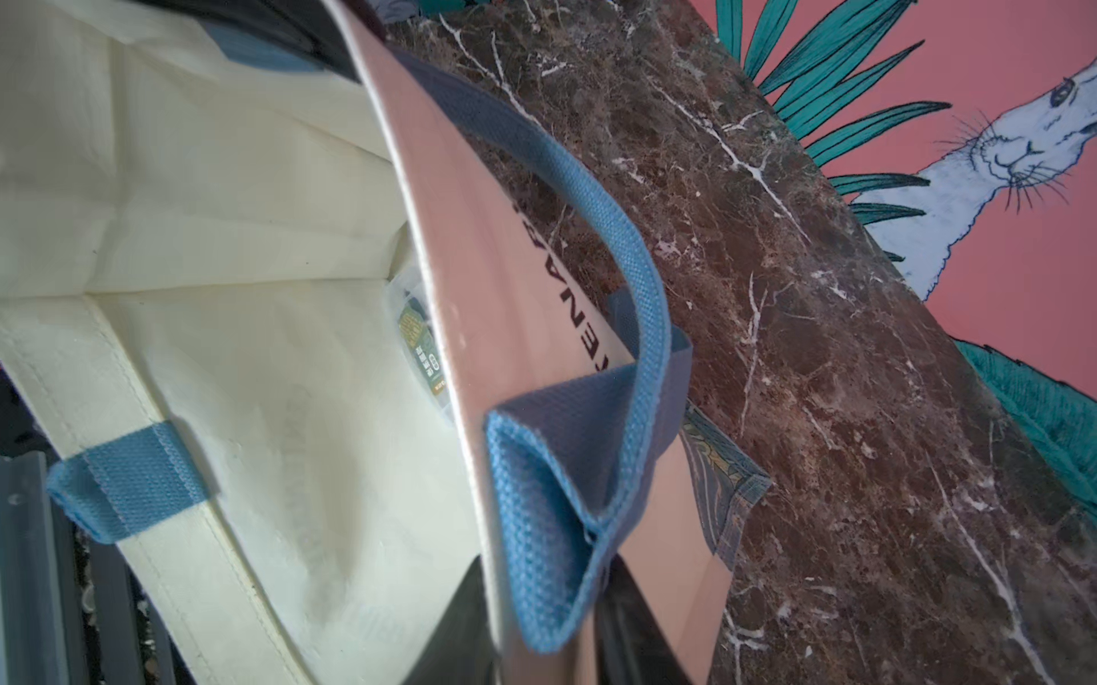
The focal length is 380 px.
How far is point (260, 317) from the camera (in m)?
0.24
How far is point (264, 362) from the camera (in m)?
0.24
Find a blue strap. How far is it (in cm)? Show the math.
Position in the image: (131, 481)
Opposite edges: (106, 443), (144, 530)
Size in pixels = sqrt((144 - 106)**2 + (530 - 443)**2) = 95 px
Actual size ~ 4.0 cm
Distance = focal length * actual size / size in pixels = 380 * 4.0 / 95 = 16.0 cm
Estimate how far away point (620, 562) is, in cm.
8.6
